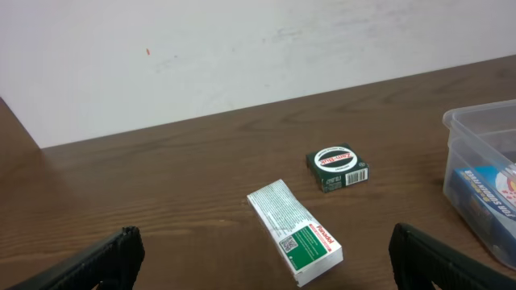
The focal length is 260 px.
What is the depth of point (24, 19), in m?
0.502
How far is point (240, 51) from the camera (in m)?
0.549
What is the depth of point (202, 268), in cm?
27.9
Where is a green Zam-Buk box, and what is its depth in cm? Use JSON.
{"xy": [339, 168], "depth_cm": 33.5}
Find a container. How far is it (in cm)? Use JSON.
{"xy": [479, 189], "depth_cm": 24.2}
